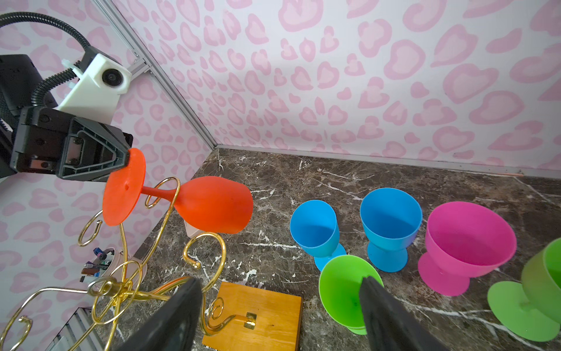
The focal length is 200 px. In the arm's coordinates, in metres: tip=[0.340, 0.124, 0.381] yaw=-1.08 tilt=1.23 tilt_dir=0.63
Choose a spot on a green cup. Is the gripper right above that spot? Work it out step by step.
Green cup: at (345, 292)
Where the gripper would land: (353, 345)
Error right in the image ≈ 0.014 m, ignoring height (the point only appears left of the landing spot because of the viewpoint)
Error up in the image ≈ 0.050 m
Image right, in the arm's axes = (cos(yaw), sin(yaw)) = (cos(-1.08), sin(-1.08)) = (0.471, -0.882)
Image up, in the arm's axes = (-sin(yaw), cos(yaw)) = (0.882, 0.471)
Move = error right × image right + error up × image up = 0.014 × (0.471, -0.882) + 0.050 × (0.882, 0.471) = (0.051, 0.011) m
Target = tip + move = (0.340, 0.124) + (0.051, 0.011) = (0.391, 0.135) m
Length of the move = √(0.051² + 0.011²) = 0.052 m
Lined up (within 0.02 m)? 0.052 ≥ 0.02, so no
